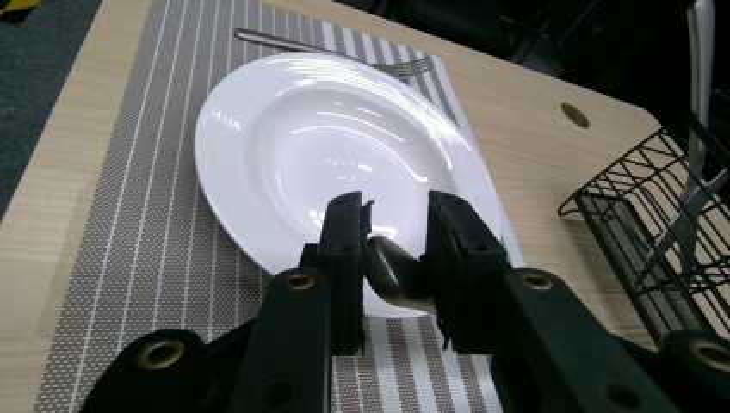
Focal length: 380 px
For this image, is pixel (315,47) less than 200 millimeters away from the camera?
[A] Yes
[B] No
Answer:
[B] No
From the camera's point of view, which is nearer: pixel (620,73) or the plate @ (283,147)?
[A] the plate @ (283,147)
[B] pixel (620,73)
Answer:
[A] the plate @ (283,147)
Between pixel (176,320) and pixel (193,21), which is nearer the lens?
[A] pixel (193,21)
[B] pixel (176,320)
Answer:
[B] pixel (176,320)
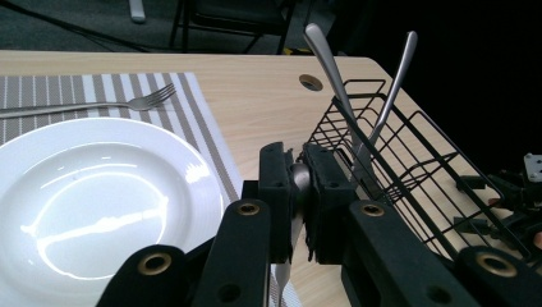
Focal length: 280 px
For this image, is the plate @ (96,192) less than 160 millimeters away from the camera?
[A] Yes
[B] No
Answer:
[B] No
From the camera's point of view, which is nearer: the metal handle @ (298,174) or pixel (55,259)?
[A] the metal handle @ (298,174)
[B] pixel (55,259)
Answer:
[A] the metal handle @ (298,174)
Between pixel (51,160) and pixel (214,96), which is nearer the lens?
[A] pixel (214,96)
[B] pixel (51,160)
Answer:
[B] pixel (51,160)
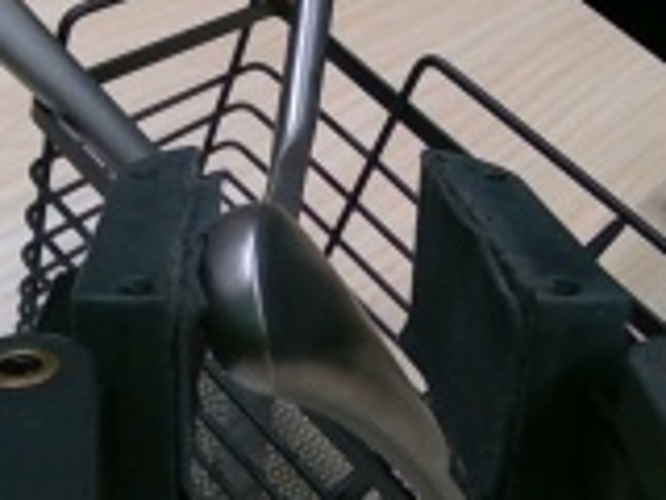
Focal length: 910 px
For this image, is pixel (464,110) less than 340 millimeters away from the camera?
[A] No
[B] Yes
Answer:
[A] No
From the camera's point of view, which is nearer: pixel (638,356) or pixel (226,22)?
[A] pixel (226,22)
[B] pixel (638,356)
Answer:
[B] pixel (638,356)
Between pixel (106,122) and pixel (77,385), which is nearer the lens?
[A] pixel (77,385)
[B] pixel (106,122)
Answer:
[A] pixel (77,385)
